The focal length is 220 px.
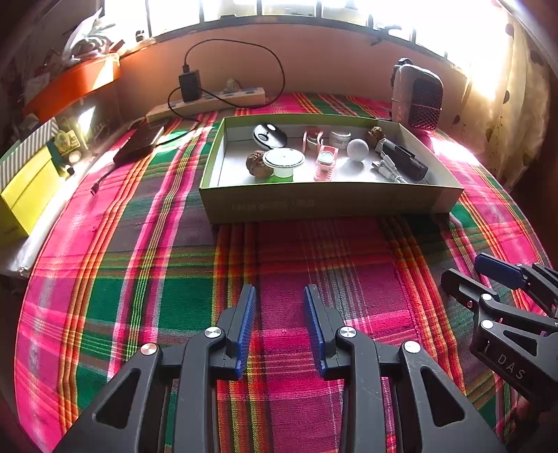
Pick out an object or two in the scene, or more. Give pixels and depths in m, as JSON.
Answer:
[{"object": "dark phone", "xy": [140, 142], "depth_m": 0.261}, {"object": "white ball", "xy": [357, 149], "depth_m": 0.211}, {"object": "black charger", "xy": [189, 86], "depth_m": 0.331}, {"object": "shallow green box", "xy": [328, 203], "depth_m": 0.156}]

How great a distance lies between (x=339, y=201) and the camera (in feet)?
0.507

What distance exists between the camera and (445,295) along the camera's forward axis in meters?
0.122

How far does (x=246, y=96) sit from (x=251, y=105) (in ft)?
0.072

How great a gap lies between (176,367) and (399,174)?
0.859 feet

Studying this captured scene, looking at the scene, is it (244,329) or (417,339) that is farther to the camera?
(417,339)

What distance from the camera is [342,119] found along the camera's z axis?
0.237 metres

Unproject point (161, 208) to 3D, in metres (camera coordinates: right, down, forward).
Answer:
(-0.110, -0.027, 0.179)

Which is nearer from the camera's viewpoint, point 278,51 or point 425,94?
point 425,94

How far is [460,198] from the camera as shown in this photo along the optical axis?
0.641 ft

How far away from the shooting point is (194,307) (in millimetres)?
122

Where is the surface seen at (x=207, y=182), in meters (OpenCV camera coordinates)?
(-0.055, -0.041, 0.154)

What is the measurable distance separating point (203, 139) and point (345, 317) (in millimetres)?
277

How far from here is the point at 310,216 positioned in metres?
0.165

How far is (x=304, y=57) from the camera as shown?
15.09 inches

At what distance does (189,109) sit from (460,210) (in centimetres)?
47.9

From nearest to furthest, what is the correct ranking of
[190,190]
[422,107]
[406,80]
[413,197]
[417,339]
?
[417,339] < [413,197] < [190,190] < [406,80] < [422,107]

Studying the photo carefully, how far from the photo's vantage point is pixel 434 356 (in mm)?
95
